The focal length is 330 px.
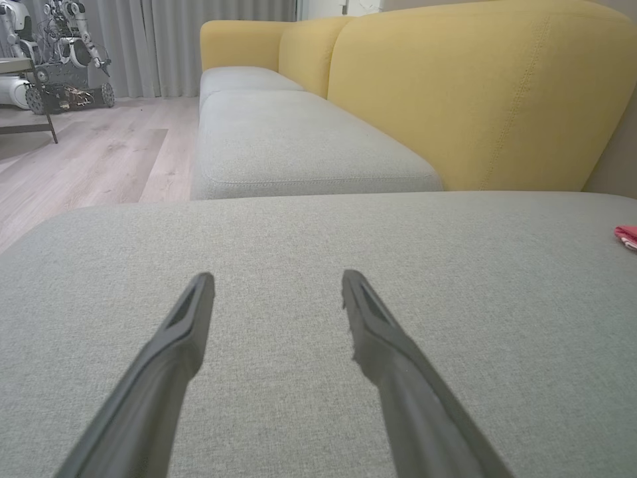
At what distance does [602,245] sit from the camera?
43.0 centimetres

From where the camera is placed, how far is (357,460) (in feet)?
0.637

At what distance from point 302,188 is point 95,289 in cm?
45.9

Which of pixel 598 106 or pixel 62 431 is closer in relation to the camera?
pixel 62 431

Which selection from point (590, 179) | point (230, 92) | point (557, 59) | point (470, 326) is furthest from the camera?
point (230, 92)

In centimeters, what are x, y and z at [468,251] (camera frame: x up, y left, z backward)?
(-1.5, -16.6, -38.3)

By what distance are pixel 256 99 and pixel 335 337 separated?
1158mm

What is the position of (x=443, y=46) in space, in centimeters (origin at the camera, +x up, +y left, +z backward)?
(46.6, -30.0, -83.4)

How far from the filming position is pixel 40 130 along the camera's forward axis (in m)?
1.760

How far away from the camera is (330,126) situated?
3.047 feet

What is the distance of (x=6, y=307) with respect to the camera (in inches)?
10.10

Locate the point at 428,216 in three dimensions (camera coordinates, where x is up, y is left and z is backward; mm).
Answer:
(31, -147, -462)

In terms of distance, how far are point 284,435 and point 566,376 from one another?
0.720ft

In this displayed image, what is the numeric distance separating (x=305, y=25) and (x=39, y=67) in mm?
2221

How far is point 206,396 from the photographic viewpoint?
20.9 centimetres

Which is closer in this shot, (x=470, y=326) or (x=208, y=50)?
(x=470, y=326)

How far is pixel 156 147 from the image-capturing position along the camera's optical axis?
1836 millimetres

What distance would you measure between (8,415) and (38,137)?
2.437 meters

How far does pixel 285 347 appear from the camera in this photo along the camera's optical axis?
24.9 centimetres

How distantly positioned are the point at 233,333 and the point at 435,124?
796 millimetres

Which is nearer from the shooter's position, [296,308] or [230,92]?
[296,308]

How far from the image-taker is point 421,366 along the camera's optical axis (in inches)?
2.79

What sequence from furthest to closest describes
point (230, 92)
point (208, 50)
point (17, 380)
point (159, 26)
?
point (159, 26), point (208, 50), point (230, 92), point (17, 380)
